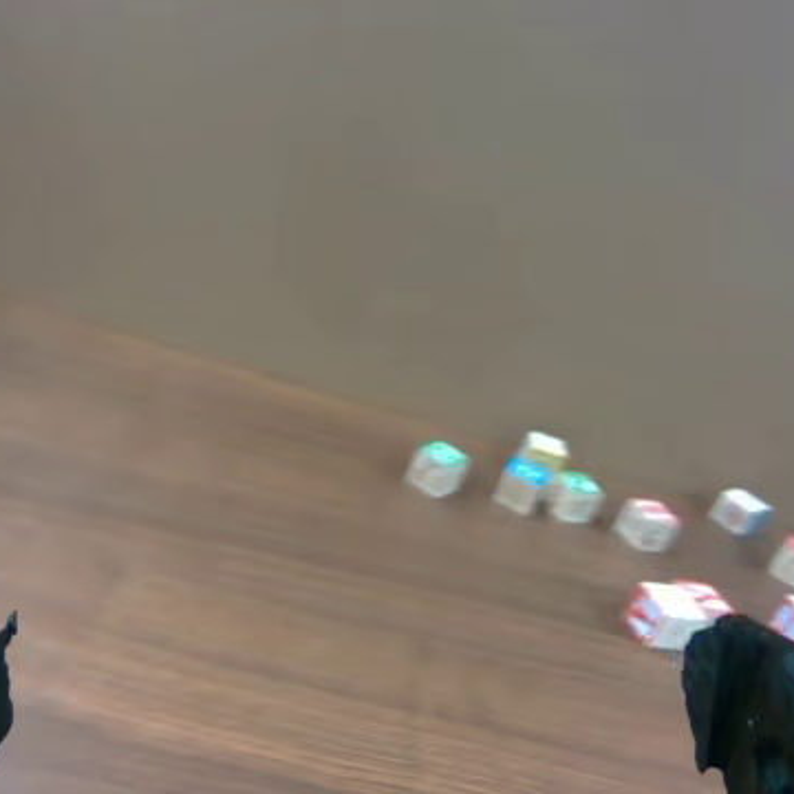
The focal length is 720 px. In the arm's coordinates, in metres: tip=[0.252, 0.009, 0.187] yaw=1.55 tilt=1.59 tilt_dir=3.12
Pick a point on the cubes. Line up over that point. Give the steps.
Cubes: pixel (669, 612)
Where the gripper would land: below the image
Error right in the image ≈ 0.255 m
Error up in the image ≈ 0.275 m
Image right, in the arm's axes = (cos(yaw), sin(yaw)) = (cos(1.55), sin(1.55)) = (0.021, 1.000)
Image up, in the arm's axes = (-sin(yaw), cos(yaw)) = (-1.000, 0.021)
Move = error right · image right + error up · image up = 0.255 · (0.021, 1.000) + 0.275 · (-1.000, 0.021) = (-0.270, 0.261) m
Goal = tip + move = (0.252, 0.009) + (-0.270, 0.261) = (-0.018, 0.270) m
Distance to move = √((-0.270)² + 0.261²) = 0.376 m
Already lined up (within 0.02 m)? 0.376 ≥ 0.02, so no
